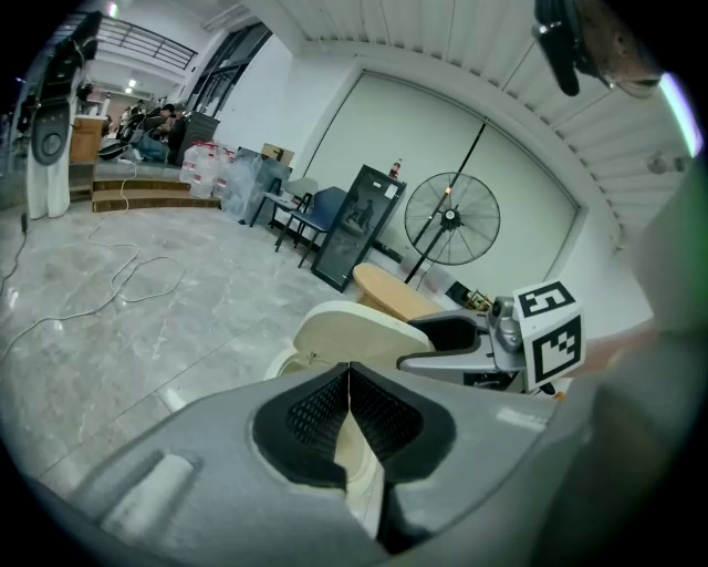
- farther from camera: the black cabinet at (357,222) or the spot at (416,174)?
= spot at (416,174)
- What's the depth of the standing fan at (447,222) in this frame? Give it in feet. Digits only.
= 4.0
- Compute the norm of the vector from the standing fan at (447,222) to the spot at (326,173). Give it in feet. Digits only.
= 5.3
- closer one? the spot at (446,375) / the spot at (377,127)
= spot at (446,375)
